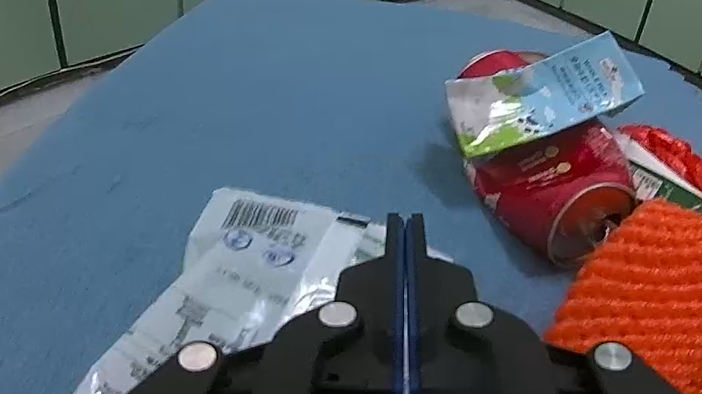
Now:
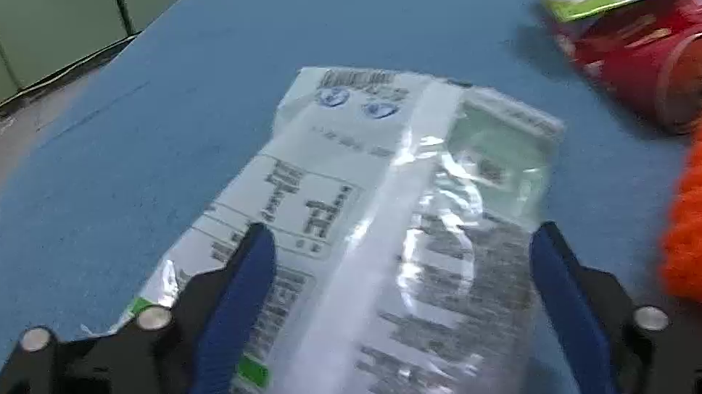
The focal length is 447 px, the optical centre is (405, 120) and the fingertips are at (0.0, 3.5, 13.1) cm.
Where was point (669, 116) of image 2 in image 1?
[559, 253]
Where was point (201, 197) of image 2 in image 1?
[126, 299]
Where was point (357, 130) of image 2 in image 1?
[258, 275]
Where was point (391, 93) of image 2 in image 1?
[291, 239]
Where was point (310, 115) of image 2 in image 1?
[216, 256]
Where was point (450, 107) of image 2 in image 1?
[343, 256]
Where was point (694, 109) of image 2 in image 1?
[585, 246]
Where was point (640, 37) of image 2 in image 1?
[542, 170]
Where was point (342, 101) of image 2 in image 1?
[246, 245]
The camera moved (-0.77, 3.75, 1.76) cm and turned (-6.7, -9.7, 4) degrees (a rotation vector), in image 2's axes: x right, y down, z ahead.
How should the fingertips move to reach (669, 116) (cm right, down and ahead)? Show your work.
In image 1: (559, 253)
Lens distortion: too large to triangulate
Depth by eye ~ 17.9 cm
Right of the camera ~ 12.1 cm
Down from the camera ~ -0.2 cm
Offset = (right, down, depth) - fingertips = (12.1, -0.2, 17.9) - (0.0, 3.5, 13.1) = (12.1, -3.7, 4.8) cm
Would the fingertips close on that exact spot? no
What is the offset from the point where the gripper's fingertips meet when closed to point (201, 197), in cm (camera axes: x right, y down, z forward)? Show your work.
In image 1: (126, 299)
Lens distortion: too large to triangulate
Depth by eye ~ 16.3 cm
Right of the camera ~ -8.1 cm
Down from the camera ~ 3.1 cm
Offset = (right, down, depth) - fingertips = (-8.1, 3.1, 16.3) - (0.0, 3.5, 13.1) = (-8.1, -0.4, 3.2) cm
Would the fingertips close on that exact spot? no
